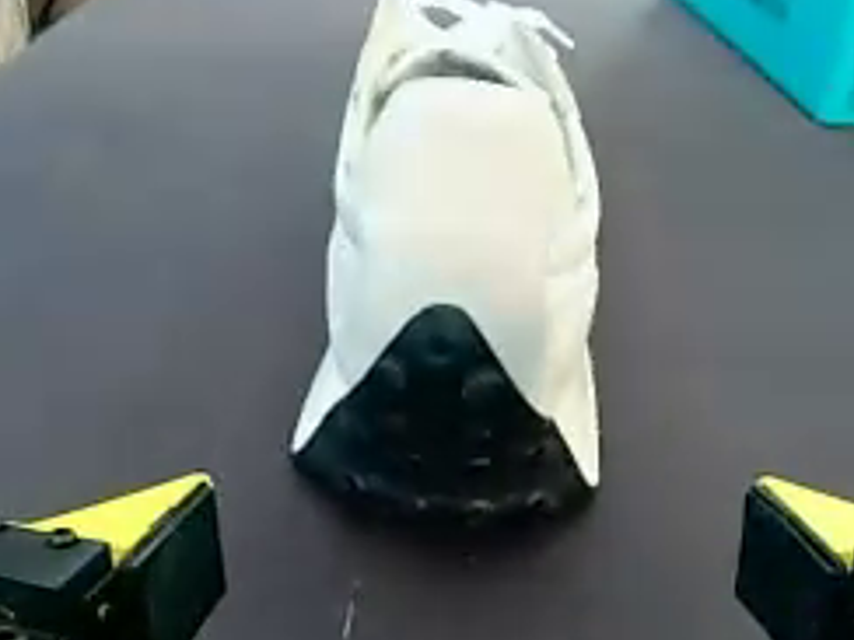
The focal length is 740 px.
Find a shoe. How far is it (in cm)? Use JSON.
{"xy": [453, 243], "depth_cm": 16.2}
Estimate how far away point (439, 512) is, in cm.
19.1
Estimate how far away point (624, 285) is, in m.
0.304
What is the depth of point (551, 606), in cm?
17.7
